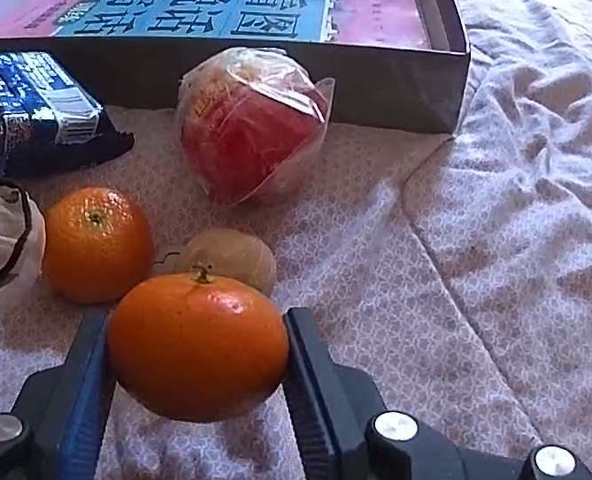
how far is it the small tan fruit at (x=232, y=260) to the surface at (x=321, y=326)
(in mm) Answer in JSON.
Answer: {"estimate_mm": 35}
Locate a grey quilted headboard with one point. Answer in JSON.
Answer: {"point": null}
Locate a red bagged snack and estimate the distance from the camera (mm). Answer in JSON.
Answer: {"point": [249, 132], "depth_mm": 163}
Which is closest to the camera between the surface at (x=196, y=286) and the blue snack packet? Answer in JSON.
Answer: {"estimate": "surface at (x=196, y=286)"}
